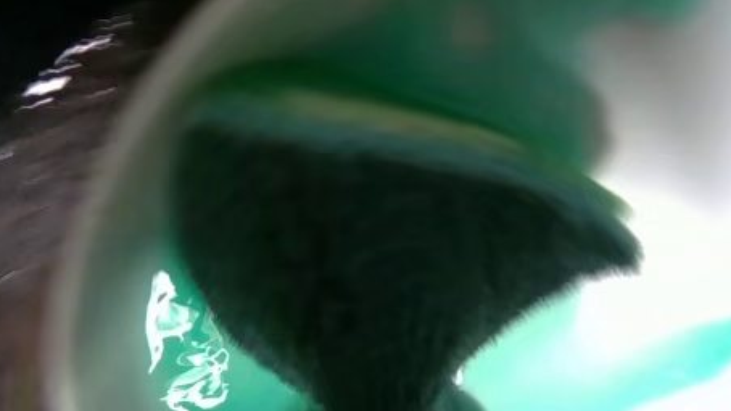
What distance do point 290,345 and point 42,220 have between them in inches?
1.98

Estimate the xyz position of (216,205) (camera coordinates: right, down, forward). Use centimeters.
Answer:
(-2.6, 0.0, 9.3)

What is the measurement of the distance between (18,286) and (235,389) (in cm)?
4.6

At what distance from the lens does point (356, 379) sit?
0.079 metres

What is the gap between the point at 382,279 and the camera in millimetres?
83

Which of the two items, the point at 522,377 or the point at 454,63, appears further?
the point at 522,377

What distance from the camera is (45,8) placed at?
0.082 meters

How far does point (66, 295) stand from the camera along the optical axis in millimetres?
100

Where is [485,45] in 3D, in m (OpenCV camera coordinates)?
(0.020, -0.026, 0.088)

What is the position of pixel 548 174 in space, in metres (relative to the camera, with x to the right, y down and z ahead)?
(0.033, -0.005, 0.093)

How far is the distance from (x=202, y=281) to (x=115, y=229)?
1.8cm

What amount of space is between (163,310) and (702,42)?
10.8 cm

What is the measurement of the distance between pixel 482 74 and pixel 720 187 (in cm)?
5.2

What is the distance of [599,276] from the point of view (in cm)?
10.4

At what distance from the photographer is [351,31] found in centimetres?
8.7

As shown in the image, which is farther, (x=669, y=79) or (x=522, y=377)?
(x=522, y=377)

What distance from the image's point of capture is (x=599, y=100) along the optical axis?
3.58 inches

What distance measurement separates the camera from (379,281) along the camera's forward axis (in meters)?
0.083

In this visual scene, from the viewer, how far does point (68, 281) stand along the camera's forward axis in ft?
0.324

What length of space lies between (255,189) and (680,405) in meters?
0.109
